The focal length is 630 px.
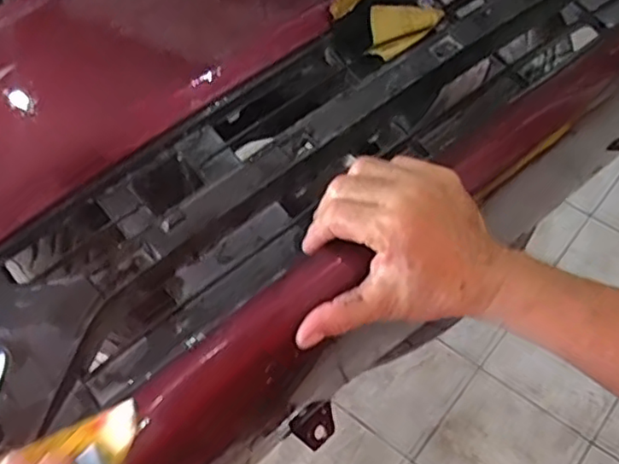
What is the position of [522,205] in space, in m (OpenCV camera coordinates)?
(0.611, -0.076, 1.819)

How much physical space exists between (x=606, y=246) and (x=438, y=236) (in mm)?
1623

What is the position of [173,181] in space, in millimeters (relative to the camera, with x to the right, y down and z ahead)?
(-108, -40, 506)

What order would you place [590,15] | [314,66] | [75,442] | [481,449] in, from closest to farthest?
[75,442] < [314,66] < [590,15] < [481,449]

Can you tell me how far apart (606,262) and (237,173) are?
1659 millimetres

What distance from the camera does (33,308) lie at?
427 mm

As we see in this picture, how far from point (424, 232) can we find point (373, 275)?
0.153ft

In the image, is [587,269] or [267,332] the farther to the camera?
[587,269]

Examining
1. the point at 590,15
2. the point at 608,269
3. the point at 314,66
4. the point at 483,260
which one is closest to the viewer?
the point at 483,260

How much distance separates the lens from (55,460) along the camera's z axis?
0.335 m

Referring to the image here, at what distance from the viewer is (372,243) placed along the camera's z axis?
400 mm

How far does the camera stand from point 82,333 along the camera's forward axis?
424 millimetres

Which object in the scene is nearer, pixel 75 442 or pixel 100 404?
pixel 75 442

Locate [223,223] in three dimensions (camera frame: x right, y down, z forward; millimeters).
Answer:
(-63, -6, 460)

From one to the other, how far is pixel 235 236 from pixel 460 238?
0.170m

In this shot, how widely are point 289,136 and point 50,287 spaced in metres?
0.205

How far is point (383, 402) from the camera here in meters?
1.520

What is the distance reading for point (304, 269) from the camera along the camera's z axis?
0.444 m

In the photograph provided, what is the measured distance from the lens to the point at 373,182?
41.8 cm

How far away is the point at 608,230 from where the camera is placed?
1.801 meters

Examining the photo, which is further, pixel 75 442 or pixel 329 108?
pixel 329 108

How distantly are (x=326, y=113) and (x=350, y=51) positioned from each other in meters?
0.094

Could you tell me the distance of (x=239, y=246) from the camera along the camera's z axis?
47.7 centimetres
